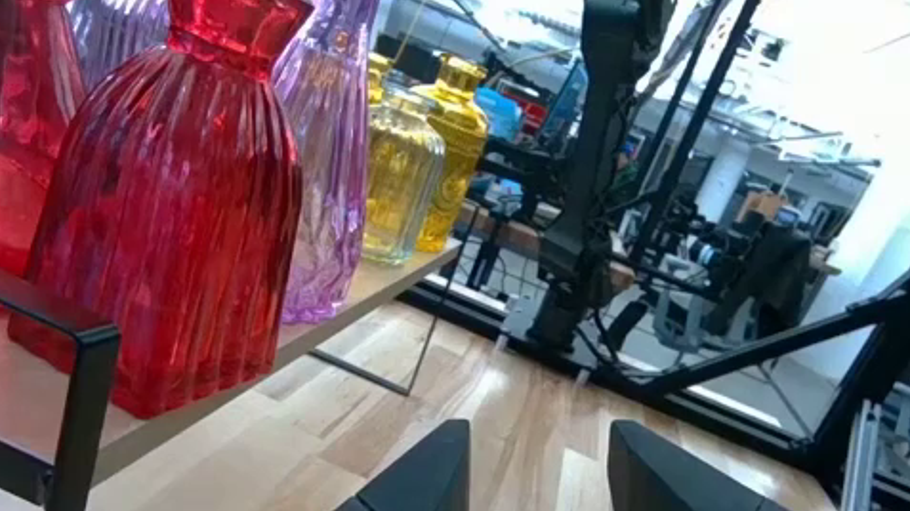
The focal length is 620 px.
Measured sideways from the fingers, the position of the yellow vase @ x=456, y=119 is 34 millimetres to the left.
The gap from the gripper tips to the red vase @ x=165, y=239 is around 111 millimetres.
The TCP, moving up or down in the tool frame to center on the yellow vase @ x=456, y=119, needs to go 54 millimetres up.
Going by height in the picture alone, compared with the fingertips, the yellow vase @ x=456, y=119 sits higher.
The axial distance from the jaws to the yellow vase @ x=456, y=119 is 326 millimetres.
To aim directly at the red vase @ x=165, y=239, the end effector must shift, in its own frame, up.
